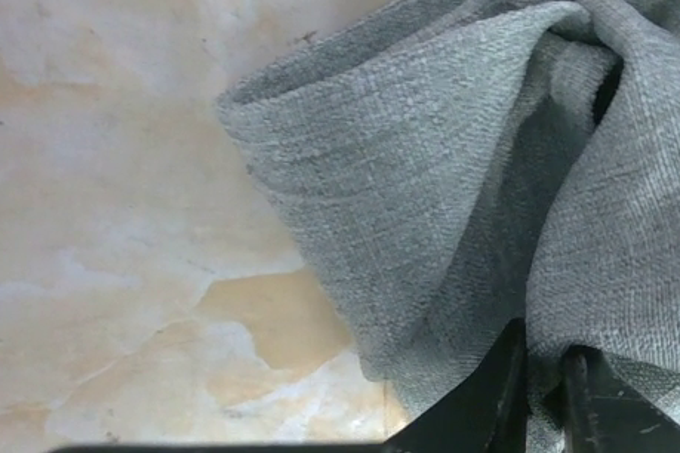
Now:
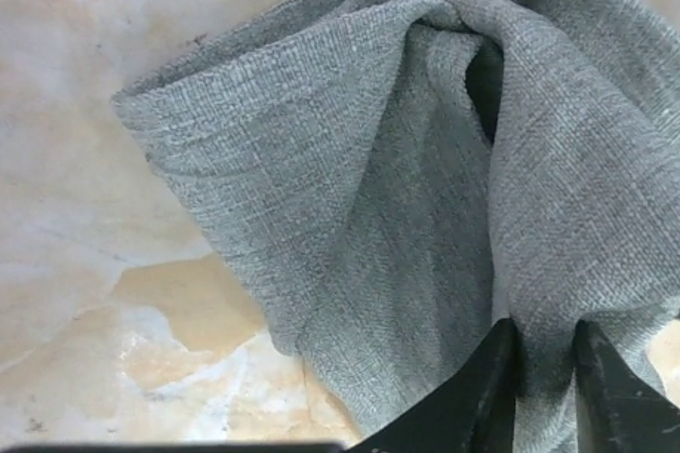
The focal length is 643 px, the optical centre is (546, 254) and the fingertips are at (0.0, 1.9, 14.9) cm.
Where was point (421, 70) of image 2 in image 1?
[543, 82]
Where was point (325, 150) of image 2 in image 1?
[444, 172]
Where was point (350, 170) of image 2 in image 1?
[467, 194]
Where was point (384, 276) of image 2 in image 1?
[482, 302]
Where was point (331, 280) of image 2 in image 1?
[433, 311]
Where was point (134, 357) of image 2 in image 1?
[214, 373]
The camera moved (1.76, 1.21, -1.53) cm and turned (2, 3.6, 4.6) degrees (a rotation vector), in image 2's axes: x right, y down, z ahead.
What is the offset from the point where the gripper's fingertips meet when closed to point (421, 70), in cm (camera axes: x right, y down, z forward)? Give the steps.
Match in image 1: (543, 82)
Lens distortion: small
Corrected for the turn = (543, 82) rotated by (-2, -3.6, -4.6) degrees = (490, 108)
Disparity in x = 490 - 421 = 69 px
Pixels from centre = 490 - 546 = -56 px
Depth = (focal length * move right - pixels from centre * move ahead) / disparity = (643 * 1.76 - (-56) * (-1.53)) / 69 = (1131.68 - 85.68) / 69 = 1046 / 69 = 15.2 cm
Right of the camera = (x - centre x) * depth / focal length = (421 - 546) * 15.2 / 643 = -3.0 cm
Down from the camera = (y - centre y) * depth / focal length = (70 - 254) * 15.2 / 643 = -4.3 cm
Offset = (right, down, depth) - fingertips = (-3.0, -4.3, 15.2) - (0.0, 1.9, 14.9) = (-3.0, -6.2, 0.3) cm
Is that point where the fingertips would close? no
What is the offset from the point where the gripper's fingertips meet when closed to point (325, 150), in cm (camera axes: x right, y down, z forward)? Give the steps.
Match in image 1: (444, 172)
Lens distortion: small
Corrected for the turn = (444, 172) rotated by (-2, -3.6, -4.6) degrees = (397, 204)
Disparity in x = 397 - 325 = 72 px
Pixels from centre = 397 - 546 = -149 px
Depth = (focal length * move right - pixels from centre * move ahead) / disparity = (643 * 1.76 - (-149) * (-1.53)) / 72 = (1131.68 - 227.97) / 72 = 903.71 / 72 = 12.6 cm
Right of the camera = (x - centre x) * depth / focal length = (325 - 546) * 12.6 / 643 = -4.3 cm
Down from the camera = (y - centre y) * depth / focal length = (150 - 254) * 12.6 / 643 = -2.0 cm
Offset = (right, down, depth) - fingertips = (-4.3, -2.0, 12.6) - (0.0, 1.9, 14.9) = (-4.3, -3.9, -2.3) cm
Is that point where the fingertips would close? no
